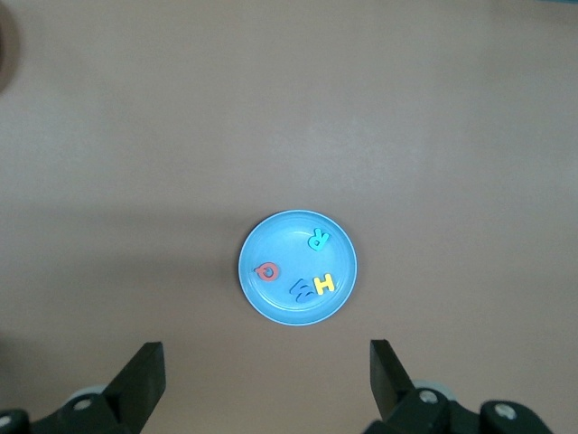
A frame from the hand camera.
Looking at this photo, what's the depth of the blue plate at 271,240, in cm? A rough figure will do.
Approximately 60 cm.

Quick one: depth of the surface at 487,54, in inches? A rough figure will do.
Approximately 23 in.

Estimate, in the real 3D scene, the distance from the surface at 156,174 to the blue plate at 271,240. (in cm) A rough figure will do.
Estimated: 22 cm.

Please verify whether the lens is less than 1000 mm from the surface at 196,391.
yep

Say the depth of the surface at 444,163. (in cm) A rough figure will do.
That's 60 cm.

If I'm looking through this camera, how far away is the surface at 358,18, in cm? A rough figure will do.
Estimated at 57 cm.

